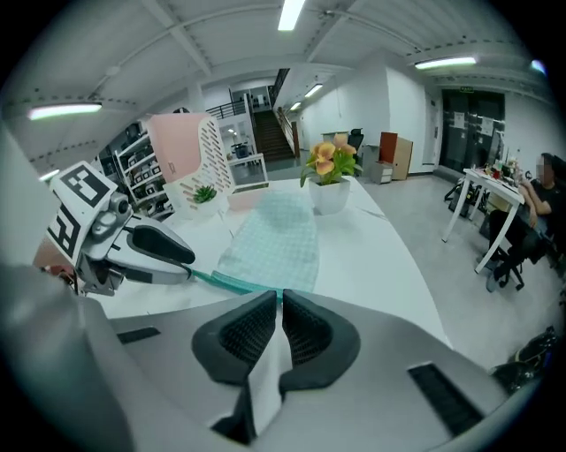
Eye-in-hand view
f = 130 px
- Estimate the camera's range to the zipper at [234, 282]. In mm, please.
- About 149 millimeters
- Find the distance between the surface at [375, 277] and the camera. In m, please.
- About 0.139 meters
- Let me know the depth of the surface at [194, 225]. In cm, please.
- About 34.6 centimeters
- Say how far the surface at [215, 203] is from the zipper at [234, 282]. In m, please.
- About 0.293 meters
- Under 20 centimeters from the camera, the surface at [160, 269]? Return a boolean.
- True
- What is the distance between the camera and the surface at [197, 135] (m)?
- About 0.357 meters
